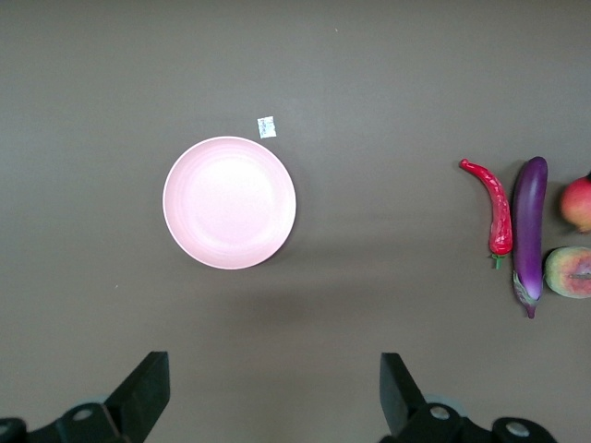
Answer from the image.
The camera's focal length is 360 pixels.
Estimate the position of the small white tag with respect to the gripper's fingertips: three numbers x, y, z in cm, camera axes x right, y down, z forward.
(-3.9, -21.5, 37.3)
